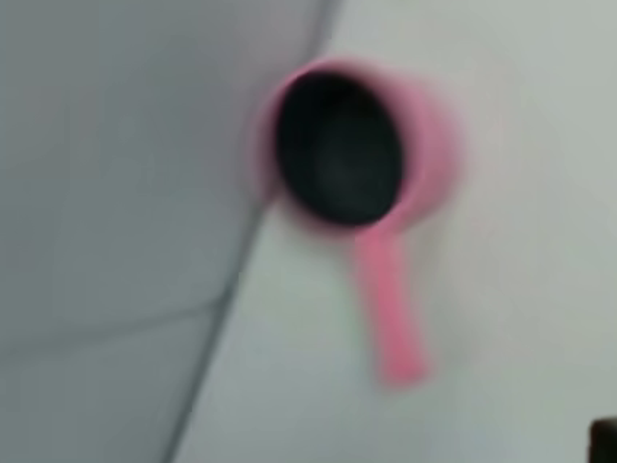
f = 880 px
Q1. For this image, determine the depth of the spot at (144, 272).
A1. 0.483 metres

Q2. I want to know how far the spot at (539, 305) is from the camera.
A2. 0.445 metres

Q3. From the small pink pot near (351, 147), how far is the spot at (539, 305)?
A3. 0.126 metres

Q4. how far is the spot at (213, 168) from the spot at (569, 168) in real life
A4. 0.185 metres

